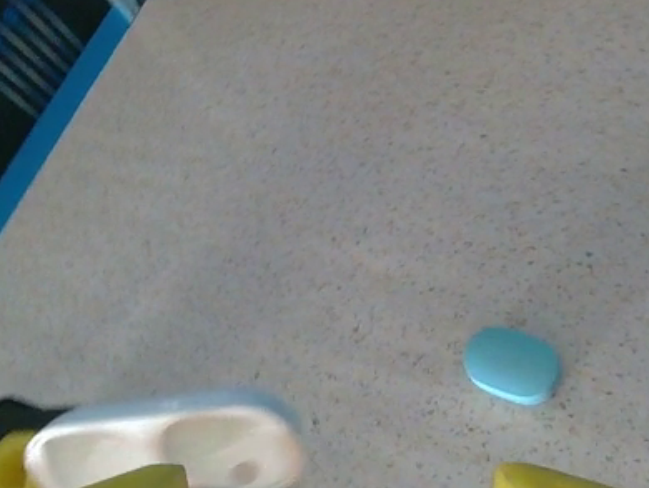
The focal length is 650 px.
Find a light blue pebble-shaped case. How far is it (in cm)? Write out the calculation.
Position in the image: (510, 363)
Opposite edges: (466, 348), (556, 382)
Apparent size = √((556 - 466)² + (382 - 348)²) = 96 px
True size ≈ 5.8 cm
Distance from the camera = focal length · true size / apparent size = 650 · 5.8 / 96 = 39.3 cm
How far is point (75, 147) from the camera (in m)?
0.74
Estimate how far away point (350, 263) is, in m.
0.51
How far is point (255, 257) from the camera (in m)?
0.56
